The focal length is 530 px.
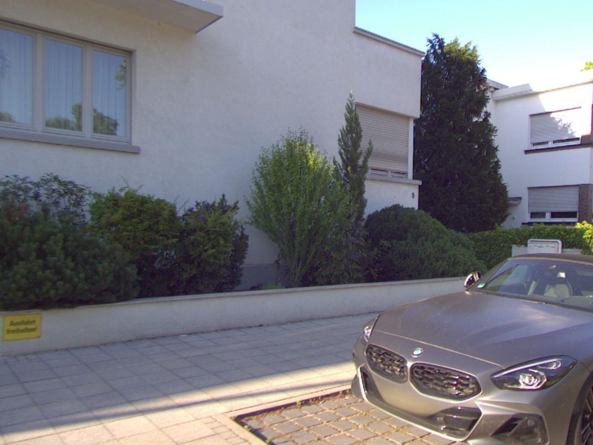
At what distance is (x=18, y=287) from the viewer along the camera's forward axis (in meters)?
5.27

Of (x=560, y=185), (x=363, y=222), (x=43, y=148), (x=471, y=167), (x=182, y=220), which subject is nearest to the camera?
(x=182, y=220)

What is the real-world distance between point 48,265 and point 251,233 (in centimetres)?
538

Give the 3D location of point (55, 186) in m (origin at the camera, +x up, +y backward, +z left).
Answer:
(0.53, -8.37, 3.72)

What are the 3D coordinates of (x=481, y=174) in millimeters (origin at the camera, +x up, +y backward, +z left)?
(1542, -17360, -6200)

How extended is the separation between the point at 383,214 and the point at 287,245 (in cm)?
306

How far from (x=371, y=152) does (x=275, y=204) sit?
14.7 feet

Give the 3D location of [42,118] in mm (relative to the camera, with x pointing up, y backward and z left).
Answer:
(1561, -8505, 3968)

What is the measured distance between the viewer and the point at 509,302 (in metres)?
4.17

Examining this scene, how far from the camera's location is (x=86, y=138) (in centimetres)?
868

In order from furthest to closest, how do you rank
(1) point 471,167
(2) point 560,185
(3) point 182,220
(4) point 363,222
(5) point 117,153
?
(2) point 560,185, (1) point 471,167, (4) point 363,222, (5) point 117,153, (3) point 182,220

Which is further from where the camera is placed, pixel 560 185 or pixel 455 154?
pixel 560 185

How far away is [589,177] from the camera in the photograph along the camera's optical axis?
20.6 metres

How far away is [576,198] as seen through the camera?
69.2ft

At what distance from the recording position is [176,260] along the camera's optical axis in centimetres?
845

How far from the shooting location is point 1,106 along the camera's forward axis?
8.53 meters

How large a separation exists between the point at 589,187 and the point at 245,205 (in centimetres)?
1624

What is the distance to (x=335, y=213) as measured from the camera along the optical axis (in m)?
9.38

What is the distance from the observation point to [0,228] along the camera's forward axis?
5.63 metres

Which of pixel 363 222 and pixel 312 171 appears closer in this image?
pixel 312 171

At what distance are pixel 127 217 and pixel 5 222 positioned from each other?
1.76 m

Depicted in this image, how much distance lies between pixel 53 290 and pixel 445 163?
47.2 ft

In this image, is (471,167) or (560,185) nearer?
(471,167)
